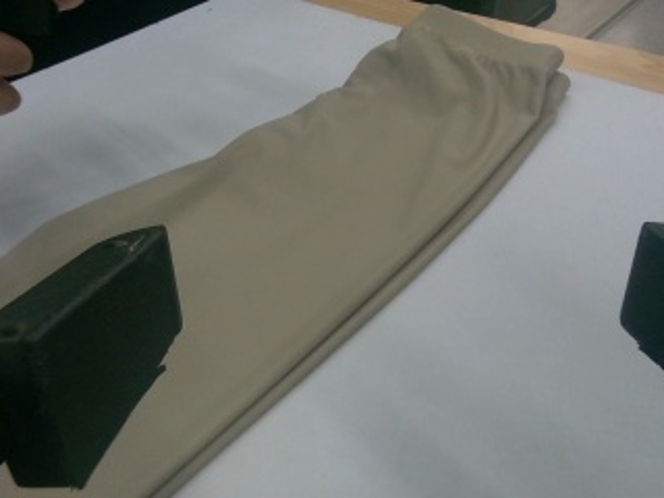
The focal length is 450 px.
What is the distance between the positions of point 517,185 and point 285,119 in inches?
6.88

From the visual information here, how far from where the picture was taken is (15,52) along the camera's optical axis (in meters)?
0.241

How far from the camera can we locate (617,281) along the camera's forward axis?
202mm

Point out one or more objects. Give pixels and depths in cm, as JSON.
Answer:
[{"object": "garment", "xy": [345, 208], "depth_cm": 26.4}]

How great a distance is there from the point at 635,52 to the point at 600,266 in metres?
0.286

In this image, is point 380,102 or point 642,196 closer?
point 642,196

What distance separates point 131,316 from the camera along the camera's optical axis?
74mm

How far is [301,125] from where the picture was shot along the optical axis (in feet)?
1.086

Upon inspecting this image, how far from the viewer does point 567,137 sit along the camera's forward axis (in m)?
0.280

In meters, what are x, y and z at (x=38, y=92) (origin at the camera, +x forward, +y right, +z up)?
(0.439, -0.271, 0.145)

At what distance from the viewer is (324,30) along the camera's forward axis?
1.480 ft

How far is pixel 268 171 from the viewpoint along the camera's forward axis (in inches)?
11.82

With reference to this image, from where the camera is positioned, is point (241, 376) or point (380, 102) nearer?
point (241, 376)

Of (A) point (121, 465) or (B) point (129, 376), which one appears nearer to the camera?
(B) point (129, 376)

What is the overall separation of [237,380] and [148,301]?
0.430 feet

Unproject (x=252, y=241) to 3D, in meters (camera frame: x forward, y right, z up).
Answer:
(0.257, -0.044, 0.004)

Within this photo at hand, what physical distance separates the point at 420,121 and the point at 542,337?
7.06 inches

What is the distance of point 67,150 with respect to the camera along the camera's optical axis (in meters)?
0.361
